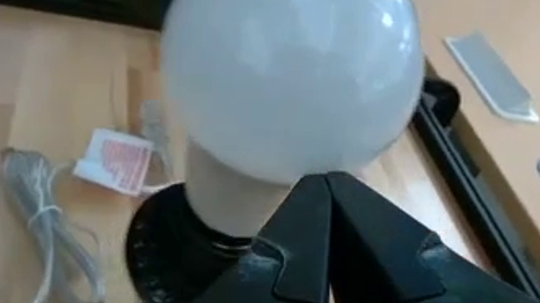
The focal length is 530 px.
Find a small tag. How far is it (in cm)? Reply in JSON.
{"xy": [115, 163], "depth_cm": 42.5}
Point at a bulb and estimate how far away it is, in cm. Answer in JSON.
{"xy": [296, 59], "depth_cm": 10.5}
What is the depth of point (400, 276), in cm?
6.5
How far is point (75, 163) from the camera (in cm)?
42.1
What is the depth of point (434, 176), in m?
0.581
